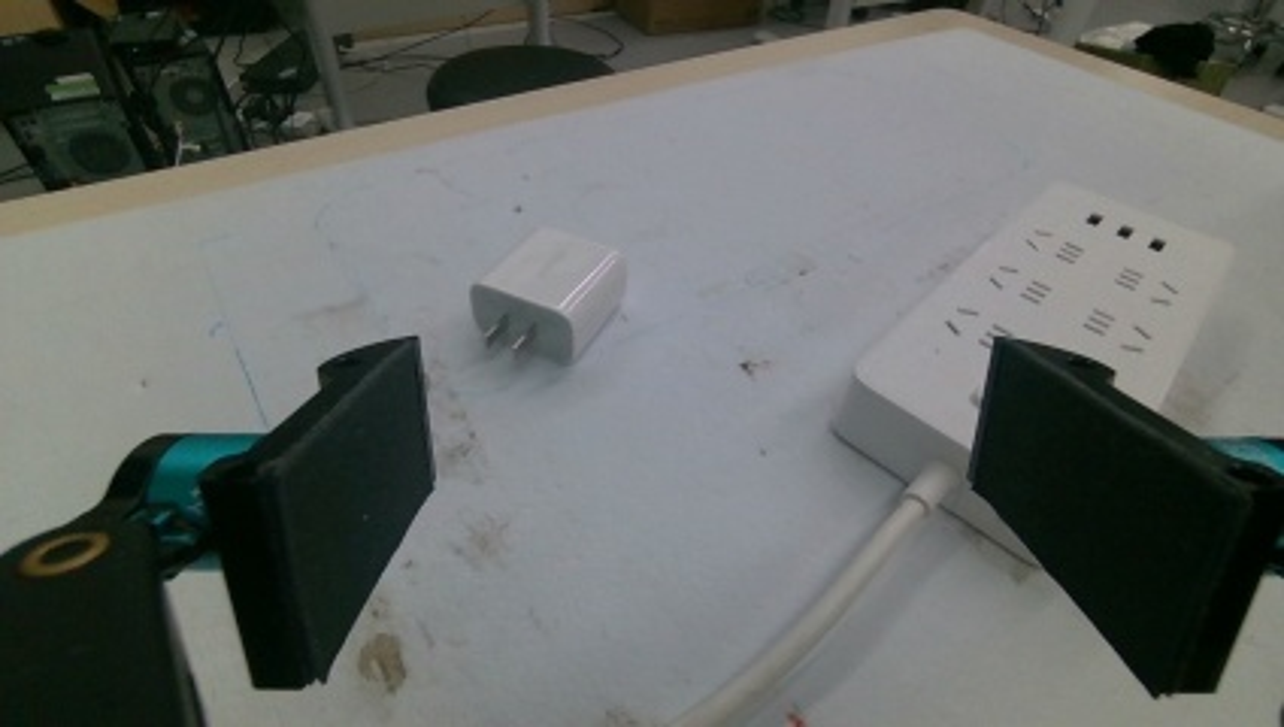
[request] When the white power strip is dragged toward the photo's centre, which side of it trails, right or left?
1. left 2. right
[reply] 2
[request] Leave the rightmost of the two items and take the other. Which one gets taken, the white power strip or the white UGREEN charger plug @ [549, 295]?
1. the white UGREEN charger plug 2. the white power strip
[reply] 1
